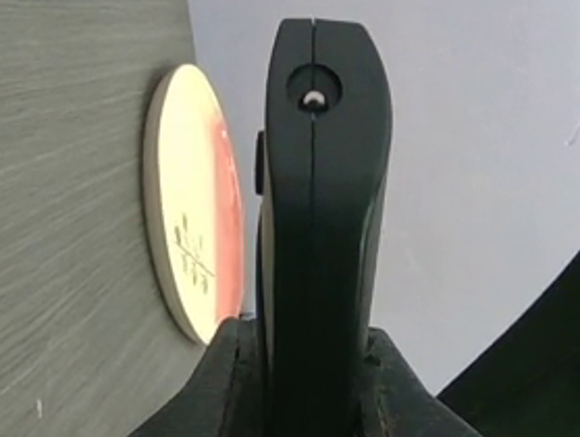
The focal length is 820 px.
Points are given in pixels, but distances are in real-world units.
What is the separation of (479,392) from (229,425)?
0.079 meters

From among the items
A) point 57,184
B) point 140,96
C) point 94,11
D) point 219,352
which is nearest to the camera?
point 219,352

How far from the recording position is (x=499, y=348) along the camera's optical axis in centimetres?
15.9

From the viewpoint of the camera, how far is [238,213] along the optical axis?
2.364 ft

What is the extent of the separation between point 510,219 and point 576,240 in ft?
0.208

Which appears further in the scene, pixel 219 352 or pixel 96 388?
pixel 96 388

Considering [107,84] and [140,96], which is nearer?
[107,84]

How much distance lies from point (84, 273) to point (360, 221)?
1.171ft

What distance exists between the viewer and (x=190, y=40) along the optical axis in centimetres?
67.3

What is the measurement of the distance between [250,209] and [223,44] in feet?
0.490

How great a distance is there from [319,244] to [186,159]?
0.509 m

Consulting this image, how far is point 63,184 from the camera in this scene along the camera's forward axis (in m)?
0.412

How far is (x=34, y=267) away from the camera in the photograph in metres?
0.374

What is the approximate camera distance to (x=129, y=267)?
0.489 metres

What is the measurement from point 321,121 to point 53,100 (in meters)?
0.345

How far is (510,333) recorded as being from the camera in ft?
0.523

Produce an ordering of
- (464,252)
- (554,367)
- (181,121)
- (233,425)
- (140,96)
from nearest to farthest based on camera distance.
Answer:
(233,425) → (554,367) → (140,96) → (181,121) → (464,252)

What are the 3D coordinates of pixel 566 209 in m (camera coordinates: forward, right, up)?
(0.715, 0.246, 0.008)

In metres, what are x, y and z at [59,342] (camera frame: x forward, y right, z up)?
(0.389, -0.109, -0.059)

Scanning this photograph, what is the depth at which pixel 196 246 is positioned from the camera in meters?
0.601

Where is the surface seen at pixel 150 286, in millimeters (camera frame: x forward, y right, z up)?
(522, -88, -43)

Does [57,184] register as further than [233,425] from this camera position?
Yes

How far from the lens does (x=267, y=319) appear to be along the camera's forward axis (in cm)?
10.1
